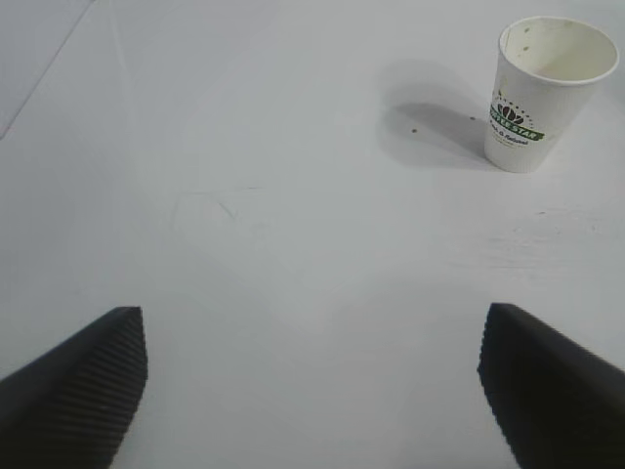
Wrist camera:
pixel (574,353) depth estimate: 9.6 centimetres
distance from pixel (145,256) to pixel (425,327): 23.4 centimetres
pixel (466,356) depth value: 36.5 centimetres
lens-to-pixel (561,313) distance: 38.2 centimetres
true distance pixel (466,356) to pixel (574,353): 28.4 centimetres
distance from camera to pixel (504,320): 11.3 centimetres
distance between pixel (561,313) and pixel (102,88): 49.4 centimetres
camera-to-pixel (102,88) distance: 54.6 centimetres
